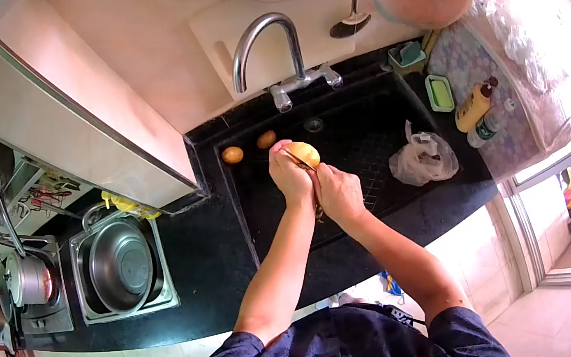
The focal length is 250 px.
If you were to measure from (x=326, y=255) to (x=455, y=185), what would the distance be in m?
0.433

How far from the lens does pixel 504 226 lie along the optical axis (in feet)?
3.591

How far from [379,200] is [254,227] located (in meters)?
0.378

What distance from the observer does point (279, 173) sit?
1.452 feet

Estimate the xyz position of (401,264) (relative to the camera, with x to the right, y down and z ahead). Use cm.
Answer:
(19.5, 14.2, 37.3)

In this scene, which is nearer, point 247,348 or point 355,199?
point 247,348

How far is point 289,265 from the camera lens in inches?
15.94

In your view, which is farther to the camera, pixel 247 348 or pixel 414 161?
pixel 414 161

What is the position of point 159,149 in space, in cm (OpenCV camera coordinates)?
(-27.9, -6.4, 50.7)

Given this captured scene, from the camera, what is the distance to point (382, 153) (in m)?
0.781

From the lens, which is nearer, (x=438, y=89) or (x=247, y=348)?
(x=247, y=348)

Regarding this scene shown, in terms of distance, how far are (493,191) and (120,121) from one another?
0.973 meters

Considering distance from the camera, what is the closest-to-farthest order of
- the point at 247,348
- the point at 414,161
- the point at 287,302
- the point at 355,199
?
the point at 247,348
the point at 287,302
the point at 355,199
the point at 414,161

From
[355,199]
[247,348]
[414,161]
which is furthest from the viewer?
[414,161]

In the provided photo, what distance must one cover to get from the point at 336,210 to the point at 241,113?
460 mm

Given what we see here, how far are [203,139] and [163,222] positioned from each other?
0.300m

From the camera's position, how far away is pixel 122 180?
836 mm

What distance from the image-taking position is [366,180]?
2.430 ft

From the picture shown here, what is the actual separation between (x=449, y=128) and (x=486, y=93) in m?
0.190

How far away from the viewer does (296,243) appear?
415 mm

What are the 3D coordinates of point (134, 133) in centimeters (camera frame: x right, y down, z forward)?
(-29.5, -9.0, 42.6)

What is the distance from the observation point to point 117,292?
0.684 meters

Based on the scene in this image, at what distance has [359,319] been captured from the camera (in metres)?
0.389
